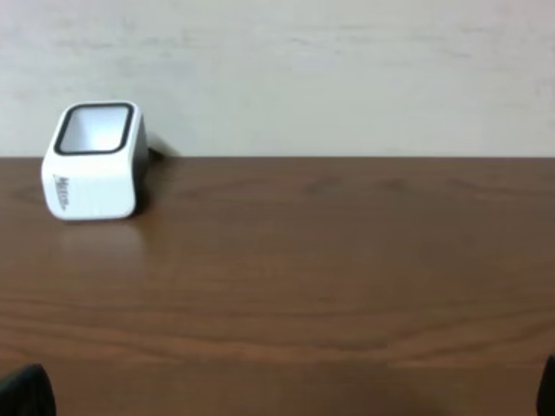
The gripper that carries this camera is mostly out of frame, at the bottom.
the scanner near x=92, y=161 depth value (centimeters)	45.5
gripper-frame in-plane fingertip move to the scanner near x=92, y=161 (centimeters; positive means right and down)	(-18.8, 5.9)
